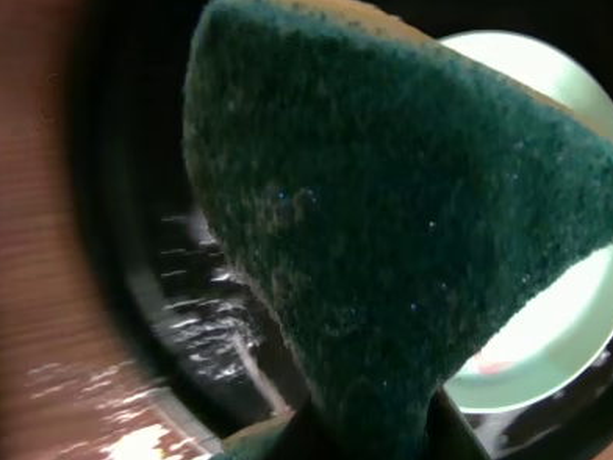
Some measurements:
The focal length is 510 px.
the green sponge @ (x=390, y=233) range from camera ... 2.7 inches
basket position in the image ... basket not found
